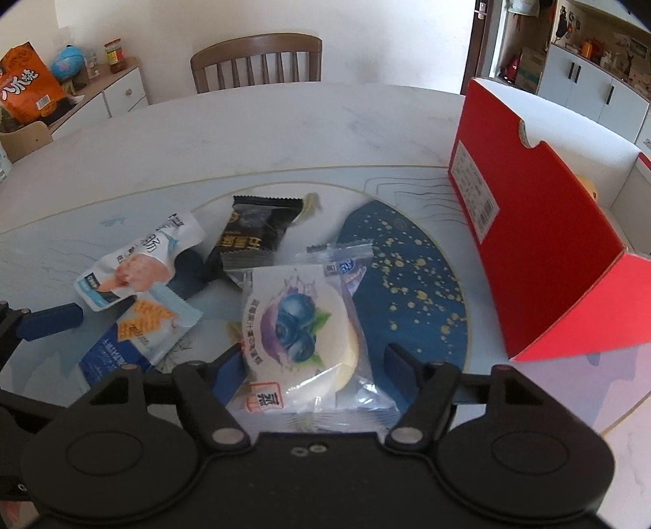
Depth reading at the surface at 445,315?
=> ~0.188 metres
Estimate depth: the surface at 564,183.
=> ~0.112 metres
Compare the depth of the surface at 433,147 and the surface at 104,219; which is closer to the camera?
=> The surface at 104,219
camera to the surface at 394,135 distance pls
=> ~0.336 metres
